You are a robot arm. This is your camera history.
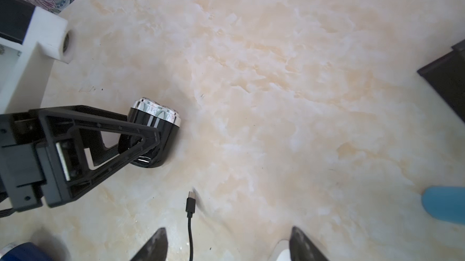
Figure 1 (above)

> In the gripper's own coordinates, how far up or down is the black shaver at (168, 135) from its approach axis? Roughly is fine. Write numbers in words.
Four millimetres up
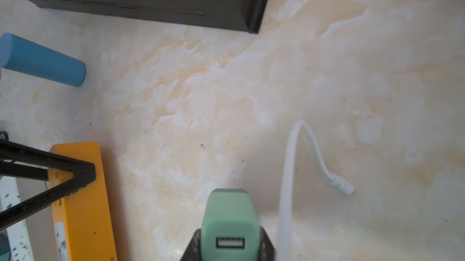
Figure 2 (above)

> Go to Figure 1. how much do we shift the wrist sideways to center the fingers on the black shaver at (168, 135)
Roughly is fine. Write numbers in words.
Sixty-seven millimetres left
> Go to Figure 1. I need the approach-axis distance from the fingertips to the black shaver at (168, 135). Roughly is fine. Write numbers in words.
One hundred fourteen millimetres
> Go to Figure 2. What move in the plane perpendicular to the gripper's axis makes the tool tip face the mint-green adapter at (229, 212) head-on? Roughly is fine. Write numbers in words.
Zero millimetres left, twenty-five millimetres up
